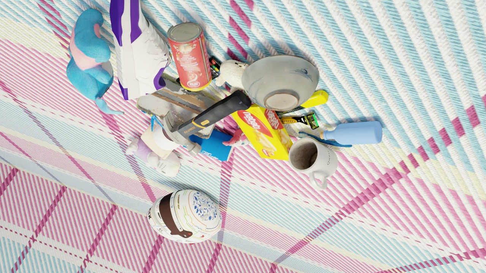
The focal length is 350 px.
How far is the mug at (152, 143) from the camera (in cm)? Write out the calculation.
Endpoints: (144, 131), (167, 156)
Real size ≈ 11.0 cm
Size in the image = sqrt((167 - 144)^2 + (156 - 131)^2) = 34 px
Distance = focal length * real size / size in the image = 350 * 11.0 / 34 = 113.2 cm
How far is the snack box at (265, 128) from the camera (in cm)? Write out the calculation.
Endpoints: (250, 106), (287, 160)
Real size ≈ 15.9 cm
Size in the image = sqrt((287 - 250)^2 + (160 - 106)^2) = 65 px
Distance = focal length * real size / size in the image = 350 * 15.9 / 65 = 85.6 cm
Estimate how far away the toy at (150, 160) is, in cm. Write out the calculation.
Endpoints: (130, 143), (179, 170)
Real size ≈ 20.7 cm
Size in the image = sqrt((179 - 130)^2 + (170 - 143)^2) = 56 px
Distance = focal length * real size / size in the image = 350 * 20.7 / 56 = 129.4 cm
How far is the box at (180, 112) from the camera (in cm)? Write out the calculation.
Endpoints: (138, 98), (212, 131)
Real size ≈ 21.0 cm
Size in the image = sqrt((212 - 138)^2 + (131 - 98)^2) = 81 px
Distance = focal length * real size / size in the image = 350 * 21.0 / 81 = 90.7 cm
